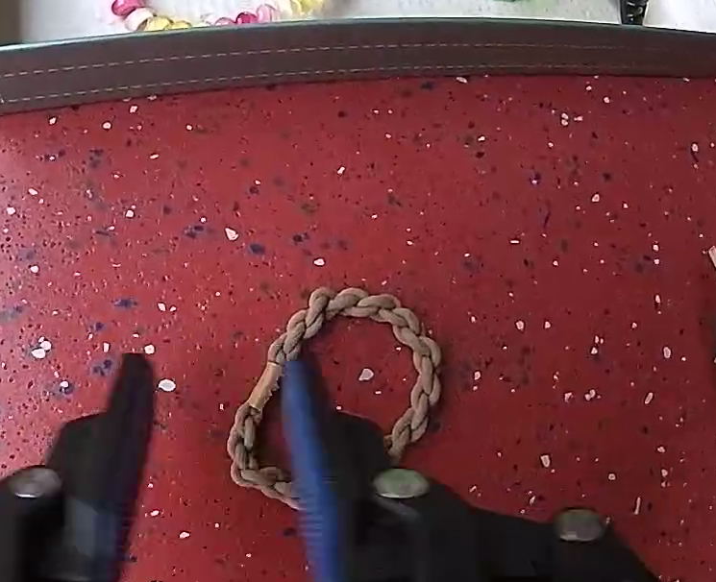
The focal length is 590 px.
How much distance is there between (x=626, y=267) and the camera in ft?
0.627

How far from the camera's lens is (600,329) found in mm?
184

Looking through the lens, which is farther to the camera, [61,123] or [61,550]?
[61,123]

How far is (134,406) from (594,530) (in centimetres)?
7.9

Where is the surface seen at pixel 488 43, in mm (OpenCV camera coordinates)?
(42, -71, 164)

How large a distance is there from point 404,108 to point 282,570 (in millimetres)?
139

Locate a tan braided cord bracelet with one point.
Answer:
(335, 389)

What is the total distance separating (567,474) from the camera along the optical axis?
0.172 m

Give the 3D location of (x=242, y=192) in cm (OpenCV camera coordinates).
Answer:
(-3.2, -2.7, 16.0)

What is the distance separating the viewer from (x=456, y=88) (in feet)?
0.607

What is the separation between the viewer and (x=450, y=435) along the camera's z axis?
16.4 centimetres

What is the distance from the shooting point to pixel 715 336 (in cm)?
20.0

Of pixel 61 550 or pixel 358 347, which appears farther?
pixel 358 347

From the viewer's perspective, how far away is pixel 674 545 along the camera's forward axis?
0.181 m

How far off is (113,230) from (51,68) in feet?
0.153

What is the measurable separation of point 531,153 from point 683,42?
7.9cm

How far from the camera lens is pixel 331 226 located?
0.540 feet

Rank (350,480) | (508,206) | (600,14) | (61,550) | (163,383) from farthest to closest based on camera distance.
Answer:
1. (600,14)
2. (508,206)
3. (163,383)
4. (350,480)
5. (61,550)
